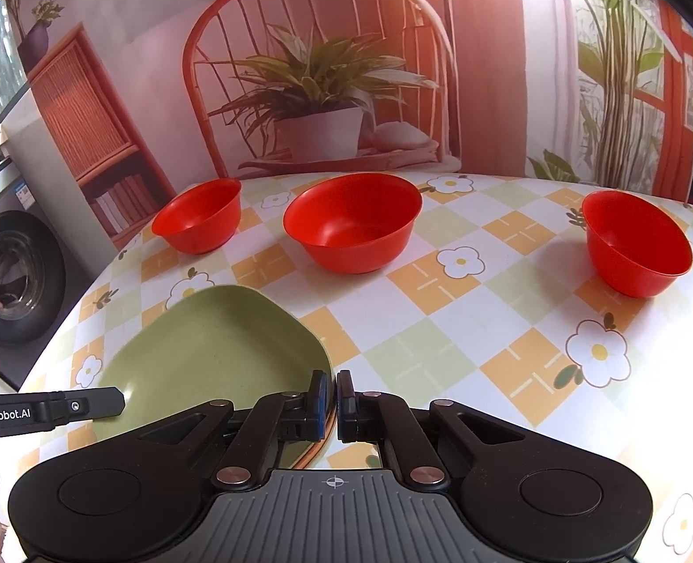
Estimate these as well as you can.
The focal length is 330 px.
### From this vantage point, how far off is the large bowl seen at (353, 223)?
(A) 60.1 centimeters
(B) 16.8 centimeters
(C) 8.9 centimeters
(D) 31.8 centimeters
D

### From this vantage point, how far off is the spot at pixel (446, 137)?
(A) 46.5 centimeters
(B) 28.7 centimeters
A

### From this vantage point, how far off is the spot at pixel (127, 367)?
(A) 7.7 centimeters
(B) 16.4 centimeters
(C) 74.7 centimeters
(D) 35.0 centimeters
B

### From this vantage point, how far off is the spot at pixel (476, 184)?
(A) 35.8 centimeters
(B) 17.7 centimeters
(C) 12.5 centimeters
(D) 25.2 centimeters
A

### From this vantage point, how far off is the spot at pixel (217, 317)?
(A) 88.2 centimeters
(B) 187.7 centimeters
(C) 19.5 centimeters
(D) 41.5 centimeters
C

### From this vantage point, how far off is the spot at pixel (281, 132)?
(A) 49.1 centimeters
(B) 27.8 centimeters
A

